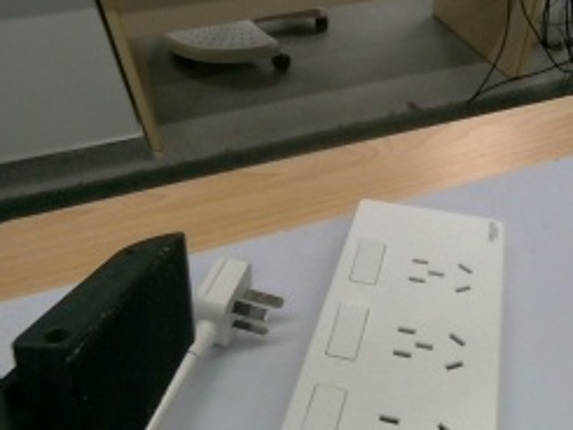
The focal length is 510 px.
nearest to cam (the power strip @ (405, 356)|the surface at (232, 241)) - the power strip @ (405, 356)
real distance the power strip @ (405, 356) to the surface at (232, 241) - 6 inches
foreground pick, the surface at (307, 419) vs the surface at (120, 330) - the surface at (120, 330)
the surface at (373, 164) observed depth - 16 inches
